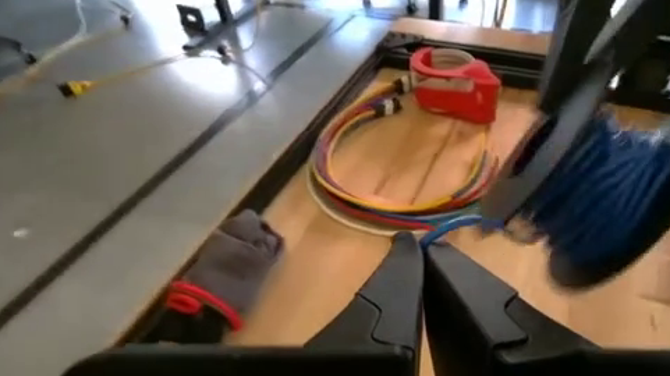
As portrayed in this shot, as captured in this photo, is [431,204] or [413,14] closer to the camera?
[431,204]

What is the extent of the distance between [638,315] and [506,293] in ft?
1.25

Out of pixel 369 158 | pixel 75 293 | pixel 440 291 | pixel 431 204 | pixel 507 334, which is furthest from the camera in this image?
pixel 75 293

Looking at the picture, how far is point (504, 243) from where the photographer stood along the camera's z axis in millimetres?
436

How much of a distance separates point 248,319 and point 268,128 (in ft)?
6.12

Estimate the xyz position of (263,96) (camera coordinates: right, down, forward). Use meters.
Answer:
(-0.374, -0.488, 2.450)

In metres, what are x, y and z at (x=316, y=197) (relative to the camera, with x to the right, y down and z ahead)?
(-0.019, 0.010, 0.513)

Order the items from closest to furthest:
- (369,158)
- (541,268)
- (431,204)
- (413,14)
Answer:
(541,268), (431,204), (369,158), (413,14)

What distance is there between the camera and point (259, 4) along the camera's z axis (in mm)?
3492

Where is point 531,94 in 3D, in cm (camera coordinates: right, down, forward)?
(28.2, -13.5, 62.4)

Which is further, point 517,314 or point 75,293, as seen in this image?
point 75,293

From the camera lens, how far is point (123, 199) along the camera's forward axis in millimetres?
1911

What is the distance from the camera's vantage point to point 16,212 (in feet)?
6.31

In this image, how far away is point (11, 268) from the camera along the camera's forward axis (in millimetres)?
1685

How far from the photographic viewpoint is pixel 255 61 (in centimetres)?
277.9

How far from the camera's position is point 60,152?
87.50 inches

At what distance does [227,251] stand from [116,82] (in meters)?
2.70

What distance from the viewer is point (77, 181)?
2035 mm

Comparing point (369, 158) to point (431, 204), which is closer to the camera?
point (431, 204)

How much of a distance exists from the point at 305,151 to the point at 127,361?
0.54 metres

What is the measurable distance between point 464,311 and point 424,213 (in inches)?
16.09

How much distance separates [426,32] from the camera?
77.9cm

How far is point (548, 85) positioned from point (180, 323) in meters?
0.33
